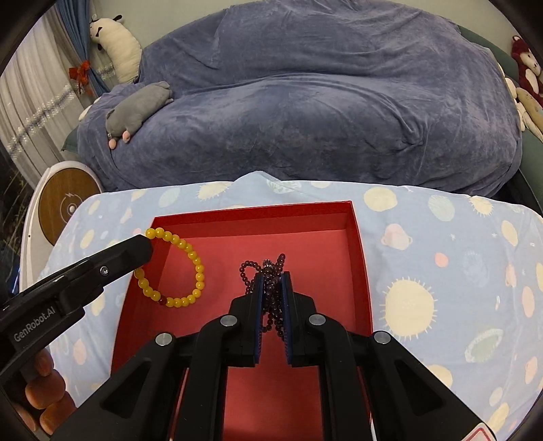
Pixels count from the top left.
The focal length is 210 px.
For this image, is the camera closer to the spot at column 335, row 101 or not, when compared with the box floor @ column 305, row 271? Reply YES or NO.
NO

is the spotted cloth @ column 441, row 271 behind the spot at column 436, row 340 depth-wise
Reply YES or NO.
YES

Need the camera-distance difference: the spot at column 148, row 123 minus the spot at column 178, row 288. A rough figure will do. Tell me briefly.
Around 56 cm, I think.

Tell me the distance from the camera to the spot at column 280, row 392. A rough figure will do. Answer in a sentence.
It's 15 cm away.

Now find how far the spot at column 436, row 340 is from the spotted cloth @ column 441, row 271. A rough figure will do. Tell me briefly.
Approximately 8 cm.

